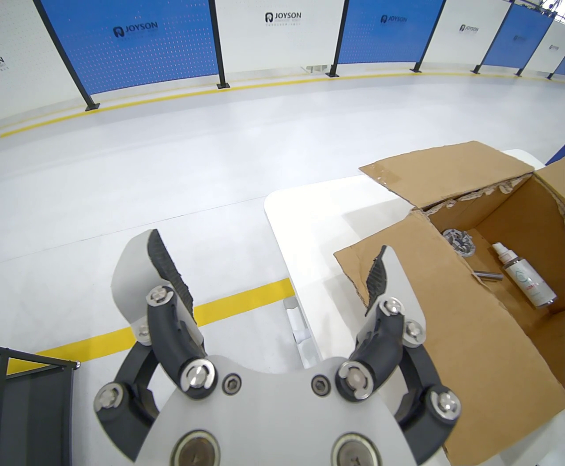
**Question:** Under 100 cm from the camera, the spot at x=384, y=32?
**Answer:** no

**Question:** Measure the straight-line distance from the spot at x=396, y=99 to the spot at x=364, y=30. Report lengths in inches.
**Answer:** approx. 36.8 in

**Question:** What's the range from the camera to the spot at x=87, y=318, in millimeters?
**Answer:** approx. 935 mm

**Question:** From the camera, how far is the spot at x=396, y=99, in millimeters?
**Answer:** approx. 2372 mm

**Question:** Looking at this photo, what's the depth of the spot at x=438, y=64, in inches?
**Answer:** approx. 119.1 in

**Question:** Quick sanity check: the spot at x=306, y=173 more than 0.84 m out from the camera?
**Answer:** yes

